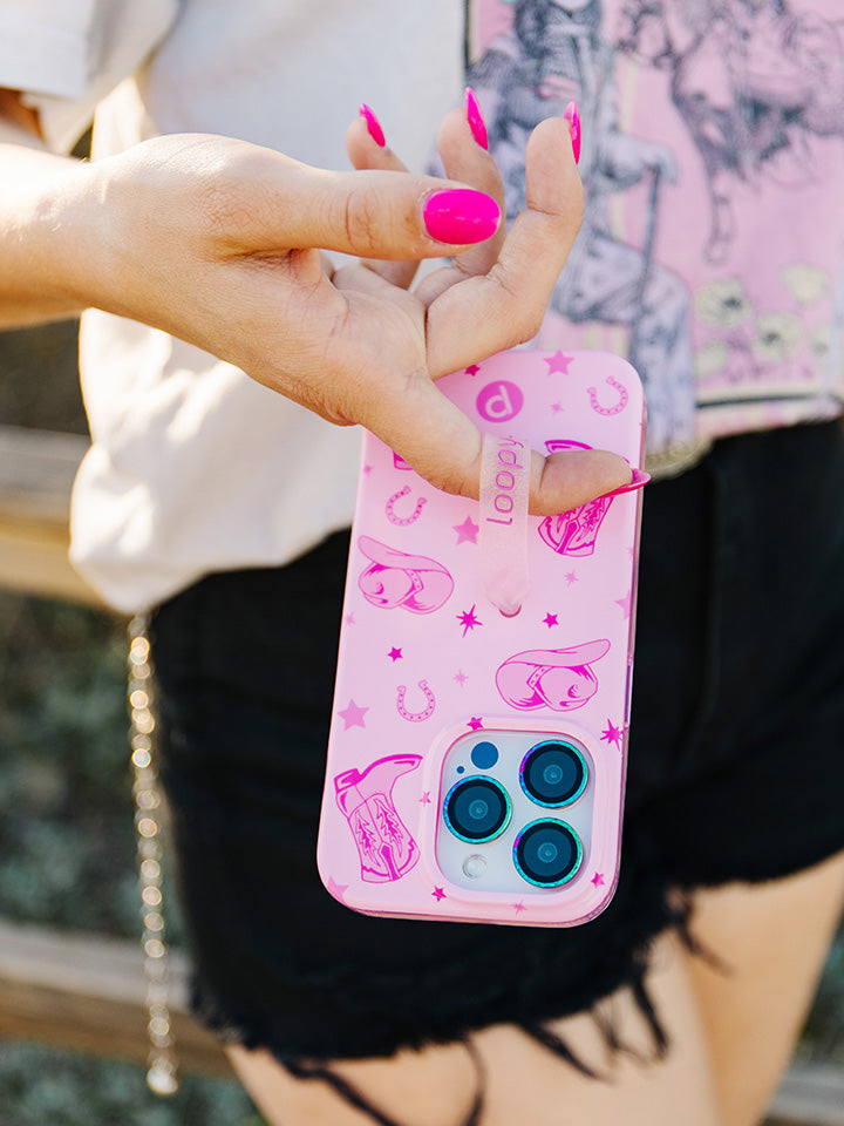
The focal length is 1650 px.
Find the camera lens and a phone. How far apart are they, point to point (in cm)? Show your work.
Camera lens: pixel (548, 853), depth ≈ 41.0 cm
Phone: pixel (482, 678), depth ≈ 41.5 cm
Gap in the image plane ≈ 4.6 cm
Depth gap = 41.5 - 41.0 = 0.5 cm
Straight-line distance = sqrt(gap in the image plane^2 + depth gap^2) = sqrt(4.6^2 + 0.5^2) = 4.6 cm
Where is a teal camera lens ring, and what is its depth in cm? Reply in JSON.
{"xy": [477, 809], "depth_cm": 41.6}
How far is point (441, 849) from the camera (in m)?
0.41
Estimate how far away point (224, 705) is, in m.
0.53
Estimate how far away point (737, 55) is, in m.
0.48
